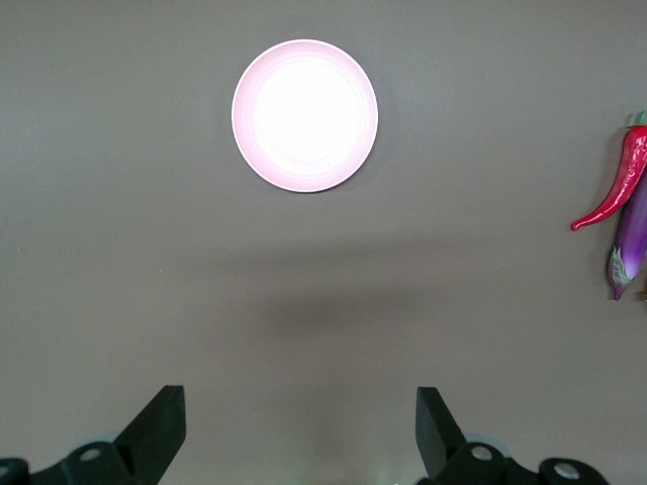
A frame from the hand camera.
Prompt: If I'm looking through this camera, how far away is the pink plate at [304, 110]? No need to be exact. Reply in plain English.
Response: Looks like 536 millimeters.

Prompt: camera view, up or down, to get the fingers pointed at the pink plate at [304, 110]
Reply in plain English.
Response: The answer is up.

